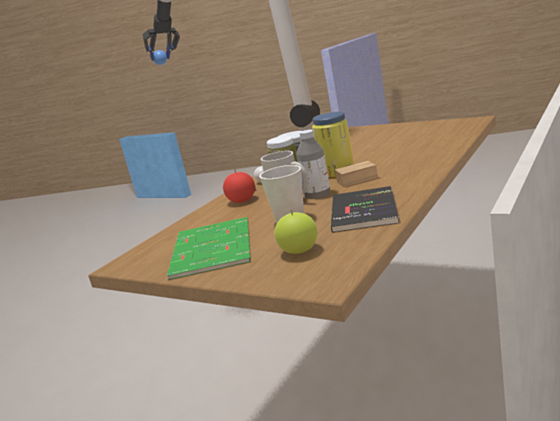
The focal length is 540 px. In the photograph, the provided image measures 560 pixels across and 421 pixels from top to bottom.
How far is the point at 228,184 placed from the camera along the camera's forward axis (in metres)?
1.273

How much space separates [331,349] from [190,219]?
727 millimetres

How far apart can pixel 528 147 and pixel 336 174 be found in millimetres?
552

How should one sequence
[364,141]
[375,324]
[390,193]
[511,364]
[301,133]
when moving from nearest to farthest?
[511,364], [390,193], [301,133], [364,141], [375,324]

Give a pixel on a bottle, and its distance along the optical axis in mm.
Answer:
[313,166], 1196 mm

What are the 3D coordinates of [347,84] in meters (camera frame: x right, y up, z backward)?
(0.359, 0.667, -2.864)

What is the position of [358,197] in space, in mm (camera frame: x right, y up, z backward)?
(165, 27, -1135)

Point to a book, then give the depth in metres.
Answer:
(363, 209), 1.065 metres

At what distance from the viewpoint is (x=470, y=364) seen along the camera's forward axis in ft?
4.995

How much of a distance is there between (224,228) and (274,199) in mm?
131

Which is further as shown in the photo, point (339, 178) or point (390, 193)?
point (339, 178)

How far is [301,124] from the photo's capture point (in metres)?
1.623

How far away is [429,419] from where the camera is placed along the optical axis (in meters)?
1.360

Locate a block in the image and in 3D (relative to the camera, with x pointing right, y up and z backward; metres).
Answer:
(356, 174), at (0.177, 0.084, -1.255)

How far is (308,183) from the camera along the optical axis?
3.877ft

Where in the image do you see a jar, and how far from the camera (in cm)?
[333, 140], 130.1 cm

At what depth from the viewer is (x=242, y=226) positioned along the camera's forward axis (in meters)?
1.122

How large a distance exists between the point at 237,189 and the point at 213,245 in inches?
9.56

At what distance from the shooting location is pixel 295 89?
160.1cm

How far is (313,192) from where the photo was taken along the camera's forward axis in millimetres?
1218
